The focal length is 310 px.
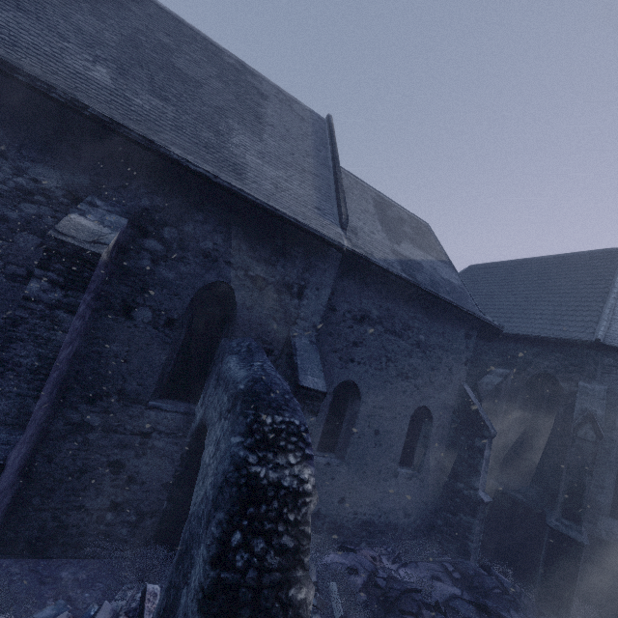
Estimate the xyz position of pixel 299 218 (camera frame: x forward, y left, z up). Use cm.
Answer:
(675, 20, 197)

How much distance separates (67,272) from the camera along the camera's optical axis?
4379mm

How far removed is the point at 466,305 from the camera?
10.1 meters

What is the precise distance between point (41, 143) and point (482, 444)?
12.3 m

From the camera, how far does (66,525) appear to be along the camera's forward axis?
523 cm

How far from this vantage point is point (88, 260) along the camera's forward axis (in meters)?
4.45

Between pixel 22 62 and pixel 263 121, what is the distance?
17.4ft

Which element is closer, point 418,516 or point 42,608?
point 42,608

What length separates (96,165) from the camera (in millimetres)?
5398

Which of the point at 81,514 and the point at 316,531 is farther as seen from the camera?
the point at 316,531

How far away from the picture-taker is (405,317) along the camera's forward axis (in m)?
8.97

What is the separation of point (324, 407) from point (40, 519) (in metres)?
5.65

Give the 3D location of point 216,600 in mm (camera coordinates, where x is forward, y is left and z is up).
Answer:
(2273, 678, -2142)

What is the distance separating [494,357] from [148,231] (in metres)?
12.4

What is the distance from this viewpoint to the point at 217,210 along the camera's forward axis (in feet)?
20.7

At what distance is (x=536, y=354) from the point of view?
10.8 metres

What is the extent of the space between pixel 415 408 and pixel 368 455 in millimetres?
2001

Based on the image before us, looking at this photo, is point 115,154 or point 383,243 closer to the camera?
point 115,154

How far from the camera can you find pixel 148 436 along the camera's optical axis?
5770 millimetres

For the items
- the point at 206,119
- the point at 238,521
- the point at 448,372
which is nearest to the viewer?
the point at 238,521

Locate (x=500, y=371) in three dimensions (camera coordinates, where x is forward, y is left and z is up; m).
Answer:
(11.34, -7.04, -2.29)

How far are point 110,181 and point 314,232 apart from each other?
3923mm

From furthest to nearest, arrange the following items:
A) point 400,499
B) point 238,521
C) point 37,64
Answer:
point 400,499 > point 37,64 > point 238,521
